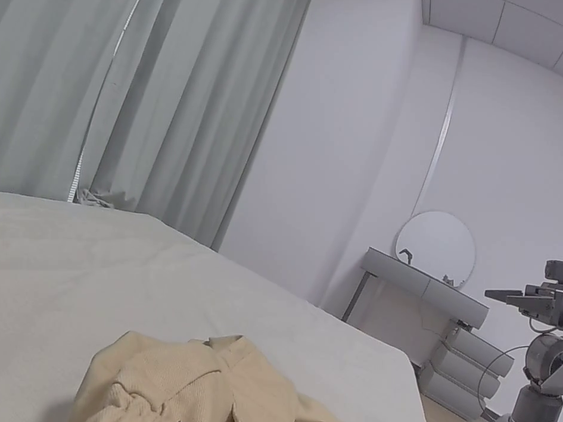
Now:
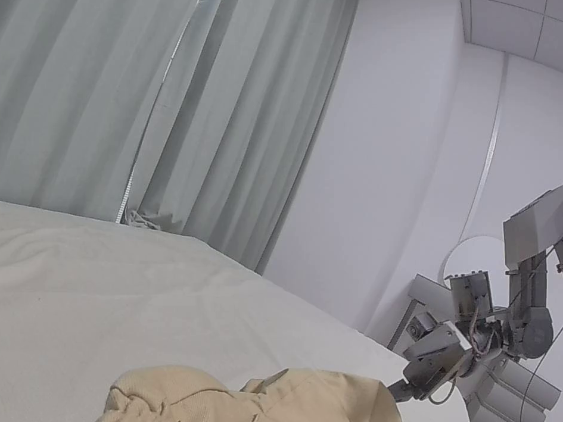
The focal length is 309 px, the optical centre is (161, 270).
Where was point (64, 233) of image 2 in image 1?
[11, 214]
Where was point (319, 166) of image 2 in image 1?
[273, 144]
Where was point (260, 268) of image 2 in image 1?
[215, 244]
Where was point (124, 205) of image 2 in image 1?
[75, 184]
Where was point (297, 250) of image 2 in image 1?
[251, 226]
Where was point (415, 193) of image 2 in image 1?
[367, 170]
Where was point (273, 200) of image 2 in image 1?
[226, 177]
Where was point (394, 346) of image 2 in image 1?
[347, 317]
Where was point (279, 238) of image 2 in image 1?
[234, 215]
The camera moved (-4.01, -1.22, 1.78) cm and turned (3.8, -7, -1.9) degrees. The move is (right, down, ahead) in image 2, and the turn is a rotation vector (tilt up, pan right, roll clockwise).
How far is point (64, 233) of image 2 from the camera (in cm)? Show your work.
In image 1: (11, 214)
Lens distortion: too large to triangulate
Depth ≈ 88.3 cm
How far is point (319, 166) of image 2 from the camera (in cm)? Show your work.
In image 1: (273, 144)
Lens distortion: too large to triangulate
Depth ≈ 202.7 cm
